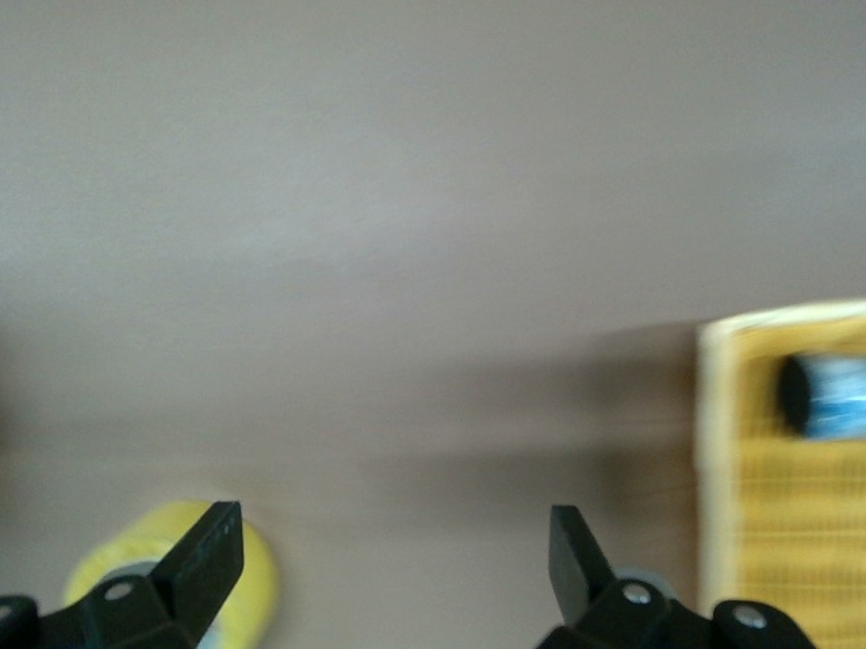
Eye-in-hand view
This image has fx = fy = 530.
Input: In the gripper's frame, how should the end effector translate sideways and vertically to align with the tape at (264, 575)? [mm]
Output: Left 96 mm and down 116 mm.
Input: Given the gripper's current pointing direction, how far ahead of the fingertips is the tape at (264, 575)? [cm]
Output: ~15.3 cm.
